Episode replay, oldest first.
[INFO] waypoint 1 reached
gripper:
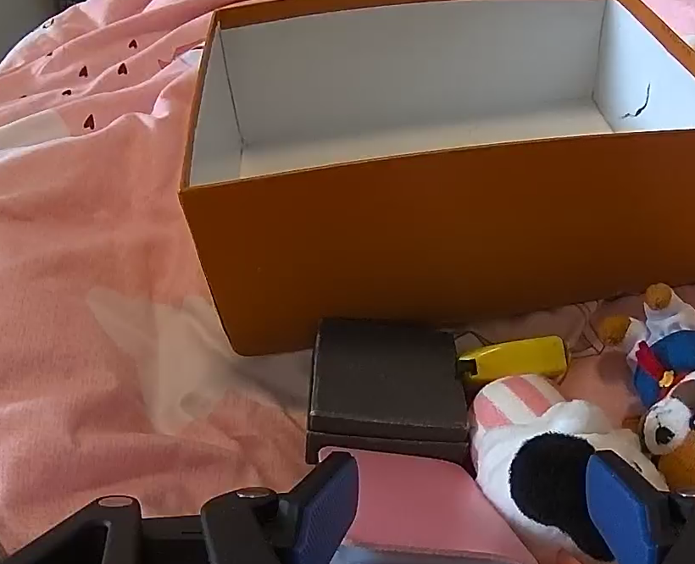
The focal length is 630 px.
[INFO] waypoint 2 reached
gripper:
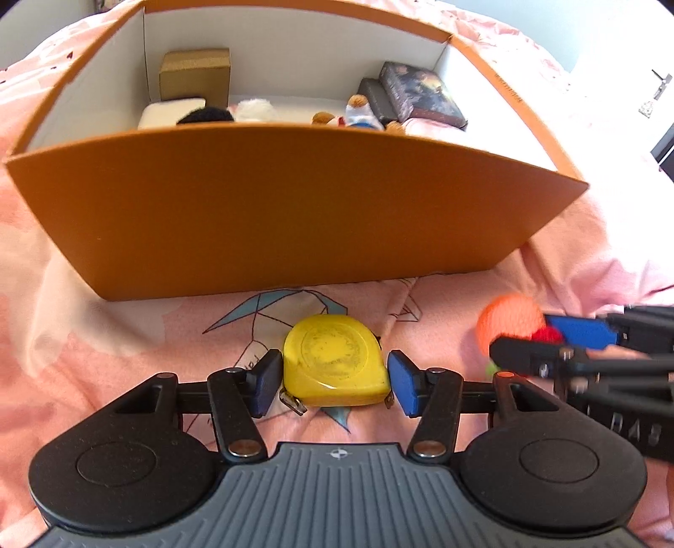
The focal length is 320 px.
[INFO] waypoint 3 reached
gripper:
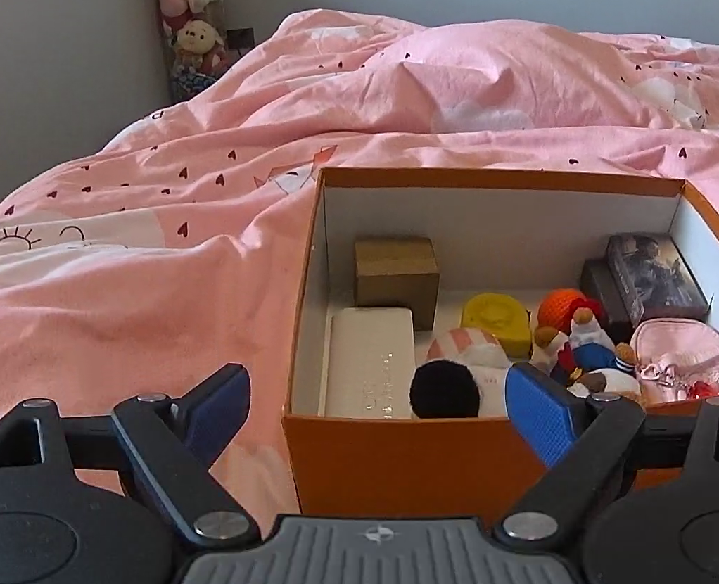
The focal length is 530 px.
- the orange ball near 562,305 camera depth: 36.2 cm
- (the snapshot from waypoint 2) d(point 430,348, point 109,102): 26.4 cm
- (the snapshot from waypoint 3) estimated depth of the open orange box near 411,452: 21.9 cm
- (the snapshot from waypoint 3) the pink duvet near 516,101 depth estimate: 64.3 cm
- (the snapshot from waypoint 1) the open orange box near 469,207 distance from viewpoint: 28.4 cm
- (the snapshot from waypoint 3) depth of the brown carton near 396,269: 36.9 cm
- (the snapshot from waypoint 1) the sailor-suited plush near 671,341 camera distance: 27.2 cm
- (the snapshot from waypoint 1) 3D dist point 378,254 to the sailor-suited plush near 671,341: 14.7 cm
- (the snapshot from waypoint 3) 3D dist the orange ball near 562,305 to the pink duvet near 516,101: 38.9 cm
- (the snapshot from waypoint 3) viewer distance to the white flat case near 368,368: 34.2 cm
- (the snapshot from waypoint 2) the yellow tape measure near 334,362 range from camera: 14.4 cm
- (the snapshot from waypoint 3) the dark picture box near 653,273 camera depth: 35.8 cm
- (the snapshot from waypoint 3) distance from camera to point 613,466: 7.4 cm
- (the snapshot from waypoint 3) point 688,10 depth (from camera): 155.1 cm
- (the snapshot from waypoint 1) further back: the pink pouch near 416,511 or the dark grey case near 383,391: the dark grey case
